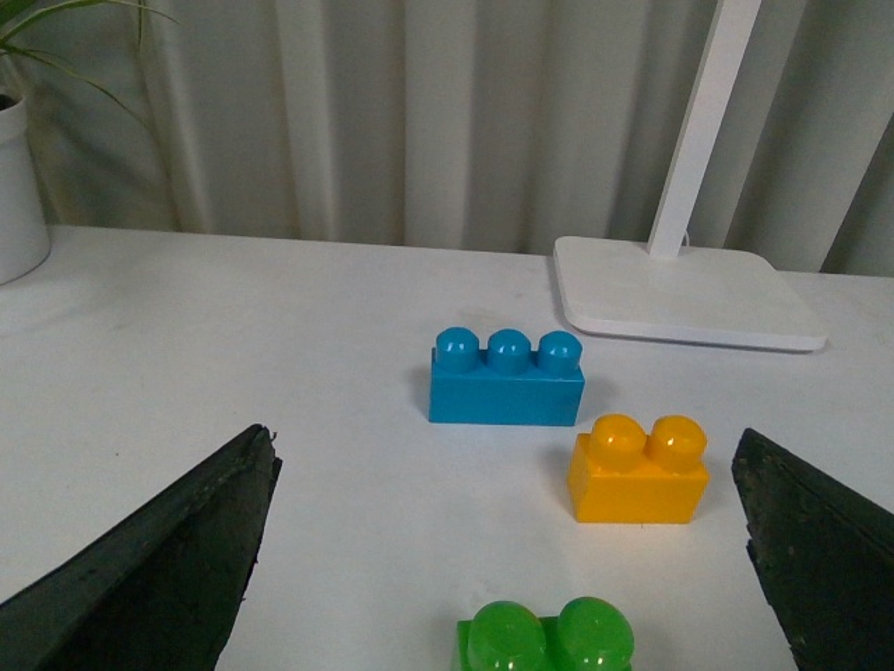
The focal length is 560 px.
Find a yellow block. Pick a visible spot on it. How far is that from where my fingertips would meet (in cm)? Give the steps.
Where the fingertips would meet: at (502, 445), depth ≈ 10.2 cm
Yellow block: at (641, 471), depth ≈ 28.4 cm
Forward = object depth - fingertip depth = 28.4 - 10.2 = 18.2 cm
Right of the fingertips ≈ 9.0 cm
Down from the fingertips ≈ 4.7 cm
Distance = √(forward² + right² + down²) = √(18.2² + 9.0² + 4.7²) = 20.8 cm
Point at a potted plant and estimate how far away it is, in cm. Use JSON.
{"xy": [21, 183], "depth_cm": 46.8}
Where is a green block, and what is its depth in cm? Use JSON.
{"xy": [548, 642], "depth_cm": 20.6}
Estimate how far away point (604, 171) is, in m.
0.584
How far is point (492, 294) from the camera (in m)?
0.511
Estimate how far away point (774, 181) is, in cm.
60.4
